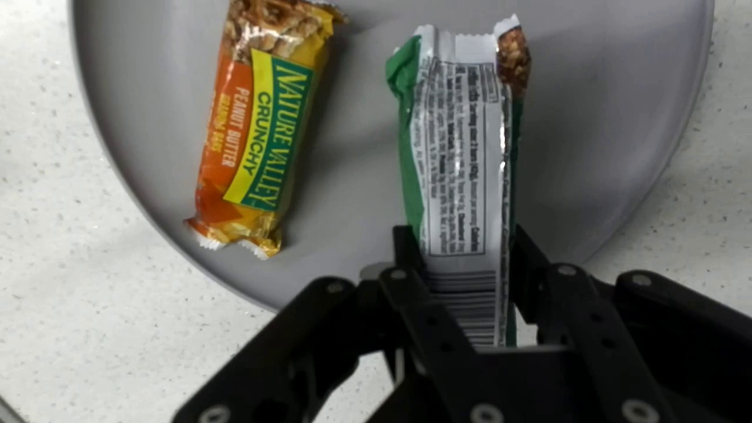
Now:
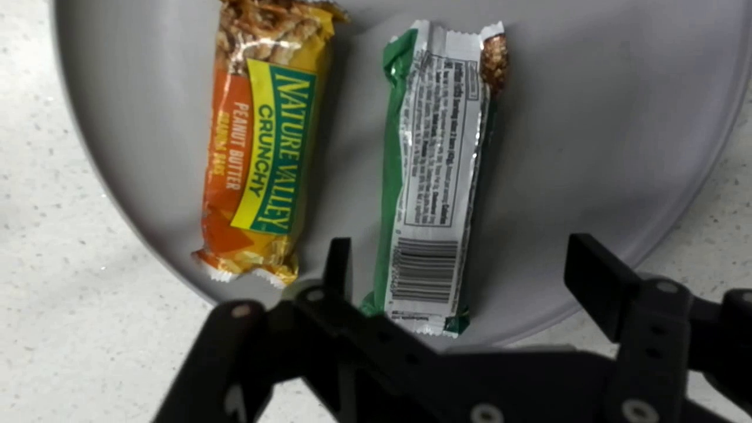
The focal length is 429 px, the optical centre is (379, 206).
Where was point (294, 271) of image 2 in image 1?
[276, 245]
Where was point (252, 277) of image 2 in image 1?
[238, 247]
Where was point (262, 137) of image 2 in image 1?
[259, 121]
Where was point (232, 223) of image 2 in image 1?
[225, 197]
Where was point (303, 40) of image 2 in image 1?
[304, 37]
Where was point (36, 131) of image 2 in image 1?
[40, 93]
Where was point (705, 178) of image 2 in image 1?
[649, 195]
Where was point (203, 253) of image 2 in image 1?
[194, 221]
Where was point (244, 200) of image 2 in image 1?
[237, 176]
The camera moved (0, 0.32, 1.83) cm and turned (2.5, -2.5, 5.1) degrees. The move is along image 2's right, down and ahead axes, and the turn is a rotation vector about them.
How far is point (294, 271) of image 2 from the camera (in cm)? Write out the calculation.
In image 1: (276, 245)
Lens distortion: small
With the camera's turn undone = (276, 245) rotated by (-2.5, 2.5, -5.1) degrees = (300, 272)
Shift in x = 300 - 294 = 6 px, too small to triangulate
Estimated depth ~ 19.9 cm
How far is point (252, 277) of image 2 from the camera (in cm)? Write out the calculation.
In image 1: (238, 247)
Lens distortion: small
With the camera's turn undone = (238, 247) rotated by (-2.5, 2.5, -5.1) degrees = (263, 277)
Shift in x = 263 - 252 = 11 px
Pixels from centre = 263 - 379 = -116 px
Depth = (focal length * move right - pixels from centre * move ahead) / shift = (429 * 0 - (-116) * 1.83) / 11 = (0 - (-212.28)) / 11 = 212.28 / 11 = 19.3 cm
